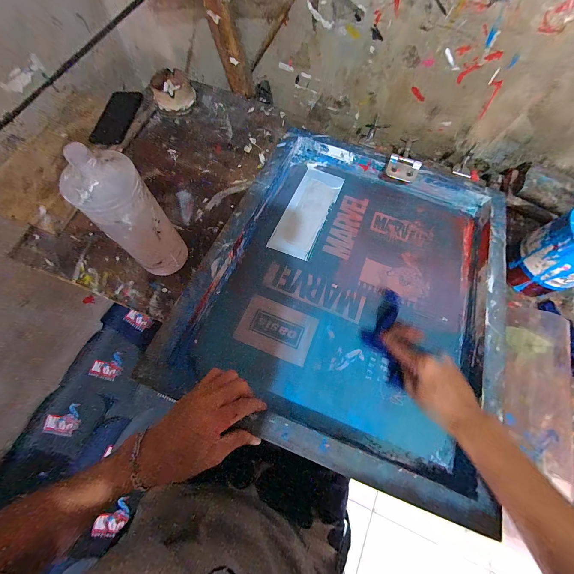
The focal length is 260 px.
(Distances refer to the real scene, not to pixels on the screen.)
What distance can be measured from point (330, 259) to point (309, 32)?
45.9 cm

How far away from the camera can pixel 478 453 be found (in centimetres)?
29.3

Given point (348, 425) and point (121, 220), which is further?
point (348, 425)

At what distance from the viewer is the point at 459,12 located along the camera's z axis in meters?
0.418

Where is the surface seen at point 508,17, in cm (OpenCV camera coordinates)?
(33.9, -41.3, 40.3)

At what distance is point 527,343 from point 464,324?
0.126m

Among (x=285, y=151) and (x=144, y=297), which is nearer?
(x=144, y=297)

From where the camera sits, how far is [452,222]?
52.7 centimetres

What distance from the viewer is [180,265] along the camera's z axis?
480 millimetres

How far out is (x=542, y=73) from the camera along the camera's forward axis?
438 millimetres

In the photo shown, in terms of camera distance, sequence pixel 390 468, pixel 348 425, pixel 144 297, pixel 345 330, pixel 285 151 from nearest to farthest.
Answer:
1. pixel 390 468
2. pixel 348 425
3. pixel 345 330
4. pixel 144 297
5. pixel 285 151

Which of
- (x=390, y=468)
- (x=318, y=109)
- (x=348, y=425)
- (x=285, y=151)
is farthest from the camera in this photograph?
(x=318, y=109)

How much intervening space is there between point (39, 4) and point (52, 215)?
0.461 meters

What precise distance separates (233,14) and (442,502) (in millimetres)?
862

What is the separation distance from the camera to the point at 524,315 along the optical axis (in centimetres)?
47.7

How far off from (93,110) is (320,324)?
0.817 metres

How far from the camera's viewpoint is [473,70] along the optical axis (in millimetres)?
470

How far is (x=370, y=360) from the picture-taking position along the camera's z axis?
0.398m

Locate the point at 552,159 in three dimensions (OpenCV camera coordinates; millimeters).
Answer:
(540, -260, 535)

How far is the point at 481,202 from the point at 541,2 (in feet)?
0.925

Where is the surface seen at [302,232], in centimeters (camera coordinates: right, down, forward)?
(2.8, -10.0, 48.9)

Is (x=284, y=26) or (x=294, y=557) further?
(x=284, y=26)

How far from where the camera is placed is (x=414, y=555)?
2.973 feet
